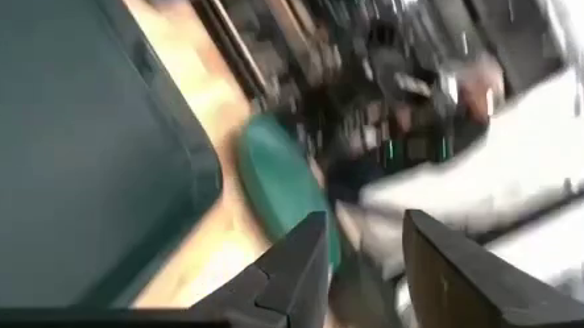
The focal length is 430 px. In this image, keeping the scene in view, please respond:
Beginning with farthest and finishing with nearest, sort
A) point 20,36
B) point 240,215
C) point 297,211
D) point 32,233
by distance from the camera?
point 297,211
point 240,215
point 20,36
point 32,233

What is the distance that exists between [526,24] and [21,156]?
11.661ft

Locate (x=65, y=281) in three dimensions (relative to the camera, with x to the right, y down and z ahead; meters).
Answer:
(-0.127, 0.066, 0.254)

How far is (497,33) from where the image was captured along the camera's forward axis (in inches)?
122.04

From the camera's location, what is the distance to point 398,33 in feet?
1.902

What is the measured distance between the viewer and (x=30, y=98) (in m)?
0.298

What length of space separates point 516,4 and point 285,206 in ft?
10.503

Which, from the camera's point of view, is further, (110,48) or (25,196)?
(110,48)

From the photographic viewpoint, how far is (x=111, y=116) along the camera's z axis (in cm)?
36.6

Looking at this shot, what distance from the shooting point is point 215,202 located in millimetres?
414

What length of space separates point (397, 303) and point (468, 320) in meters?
0.647

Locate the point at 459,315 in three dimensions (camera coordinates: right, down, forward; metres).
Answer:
(0.029, 0.026, 0.071)

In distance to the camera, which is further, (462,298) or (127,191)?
(127,191)

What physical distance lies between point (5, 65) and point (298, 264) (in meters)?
0.297

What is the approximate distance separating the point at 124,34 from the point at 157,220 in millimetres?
201

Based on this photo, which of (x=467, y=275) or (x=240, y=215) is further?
(x=240, y=215)

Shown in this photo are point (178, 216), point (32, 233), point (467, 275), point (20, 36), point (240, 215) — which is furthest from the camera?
point (240, 215)

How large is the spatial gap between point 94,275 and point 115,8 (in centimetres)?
28.2

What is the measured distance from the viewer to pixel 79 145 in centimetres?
31.7

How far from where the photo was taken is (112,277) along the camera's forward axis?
0.279m

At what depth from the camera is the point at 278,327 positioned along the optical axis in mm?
49

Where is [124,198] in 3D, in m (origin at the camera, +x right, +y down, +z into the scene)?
(-0.124, 0.025, 0.331)

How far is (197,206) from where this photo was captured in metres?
0.406
